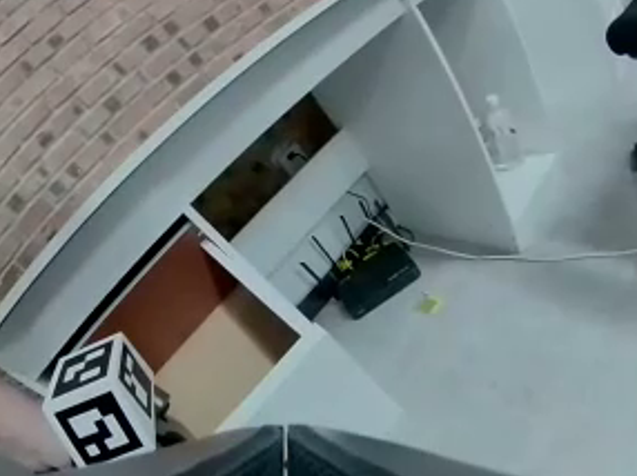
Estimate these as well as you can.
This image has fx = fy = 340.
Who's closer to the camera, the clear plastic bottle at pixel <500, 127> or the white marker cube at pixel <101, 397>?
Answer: white marker cube
